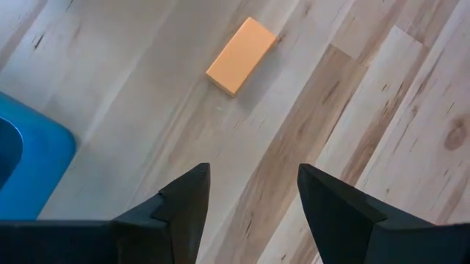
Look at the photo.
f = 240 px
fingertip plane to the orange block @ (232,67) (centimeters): 10.3
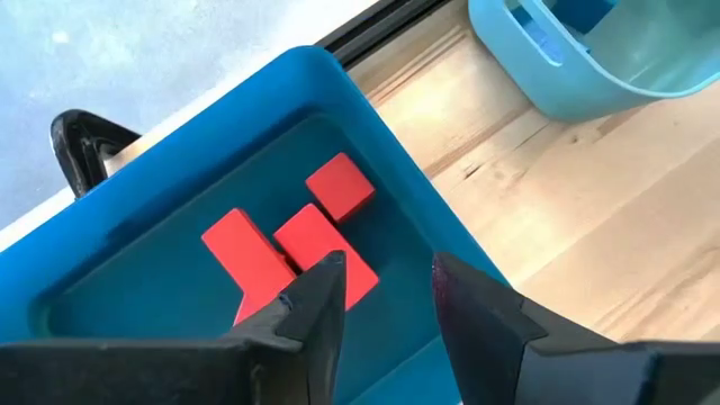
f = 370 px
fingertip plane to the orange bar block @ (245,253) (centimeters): 7.4
